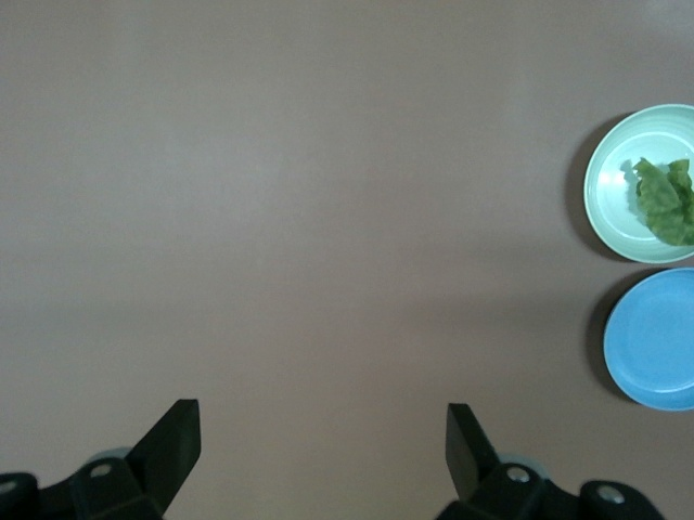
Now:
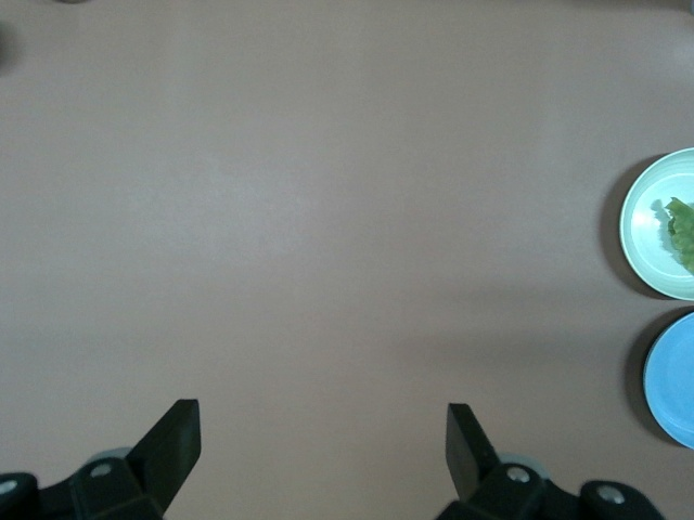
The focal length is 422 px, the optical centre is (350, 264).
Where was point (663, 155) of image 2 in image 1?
[630, 113]
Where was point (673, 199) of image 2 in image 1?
[642, 160]
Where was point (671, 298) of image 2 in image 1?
[633, 261]
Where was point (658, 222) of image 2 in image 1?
[626, 183]
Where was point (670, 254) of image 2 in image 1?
[635, 216]
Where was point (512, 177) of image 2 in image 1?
[476, 139]
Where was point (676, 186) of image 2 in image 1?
[643, 146]
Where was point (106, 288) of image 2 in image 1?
[68, 262]
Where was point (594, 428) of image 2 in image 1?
[555, 388]
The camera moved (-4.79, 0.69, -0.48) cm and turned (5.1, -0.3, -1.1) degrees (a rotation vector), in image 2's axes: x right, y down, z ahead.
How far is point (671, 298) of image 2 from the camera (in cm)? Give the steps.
Match in image 1: (633, 261)
Lens distortion: small
Corrected for the turn = (633, 261) rotated by (-5.1, 0.3, 1.1) degrees = (637, 304)
Disparity in x = 637 - 671 = -34 px
Pixels from centre = 637 - 350 = 287 px
Depth = (focal length * move right - pixels from centre * move ahead) / disparity = (422 * (-4.79) - 287 * (-0.48)) / (-34) = (-2021.38 - (-137.76)) / (-34) = -1883.62 / (-34) = 55.4 cm
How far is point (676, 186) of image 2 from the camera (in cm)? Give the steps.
Match in image 1: (643, 146)
Lens distortion: small
Corrected for the turn = (643, 146) rotated by (-5.1, 0.3, 1.1) degrees = (642, 191)
Disparity in x = 642 - 676 = -34 px
Pixels from centre = 642 - 350 = 292 px
Depth = (focal length * move right - pixels from centre * move ahead) / disparity = (422 * (-4.79) - 292 * (-0.48)) / (-34) = (-2021.38 - (-140.16)) / (-34) = -1881.22 / (-34) = 55.3 cm
